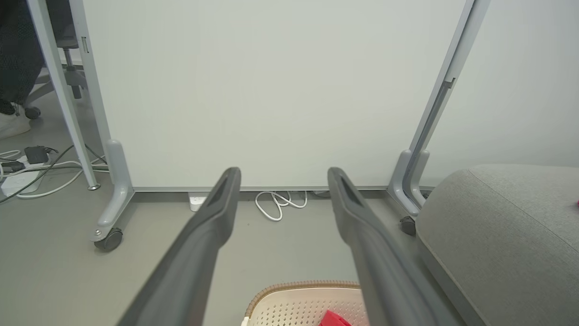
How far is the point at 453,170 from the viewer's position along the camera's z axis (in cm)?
93.6

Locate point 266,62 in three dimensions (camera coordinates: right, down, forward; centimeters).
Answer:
(-6.0, -27.2, 61.9)

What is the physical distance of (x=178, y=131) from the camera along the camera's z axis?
68.1 cm

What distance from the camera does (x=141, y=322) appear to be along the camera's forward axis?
0.05 meters

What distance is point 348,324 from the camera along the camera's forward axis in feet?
1.61

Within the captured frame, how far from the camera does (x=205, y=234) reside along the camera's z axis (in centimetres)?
7.3

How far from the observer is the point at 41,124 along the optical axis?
116.4 centimetres

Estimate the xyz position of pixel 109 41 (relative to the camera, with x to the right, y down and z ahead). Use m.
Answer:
(-0.438, -0.296, 0.539)

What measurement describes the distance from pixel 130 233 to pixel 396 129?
3.004 ft

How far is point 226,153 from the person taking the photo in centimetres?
74.2

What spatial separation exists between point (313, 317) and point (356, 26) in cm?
71.2

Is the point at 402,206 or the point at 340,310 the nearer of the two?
the point at 340,310

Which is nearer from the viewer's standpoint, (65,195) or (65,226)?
(65,226)

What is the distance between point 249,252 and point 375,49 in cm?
68.9

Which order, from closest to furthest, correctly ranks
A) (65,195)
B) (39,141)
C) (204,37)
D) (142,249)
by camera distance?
1. (204,37)
2. (142,249)
3. (65,195)
4. (39,141)

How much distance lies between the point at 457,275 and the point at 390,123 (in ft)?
1.55

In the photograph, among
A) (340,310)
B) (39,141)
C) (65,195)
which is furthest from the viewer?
(39,141)

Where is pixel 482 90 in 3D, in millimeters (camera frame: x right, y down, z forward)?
(663, -249, 758)

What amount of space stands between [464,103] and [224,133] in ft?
2.69

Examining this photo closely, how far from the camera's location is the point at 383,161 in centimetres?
85.6

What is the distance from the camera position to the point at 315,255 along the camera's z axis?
0.70 metres

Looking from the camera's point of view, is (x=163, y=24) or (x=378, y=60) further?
(x=378, y=60)

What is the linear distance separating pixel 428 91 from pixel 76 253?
3.755 ft
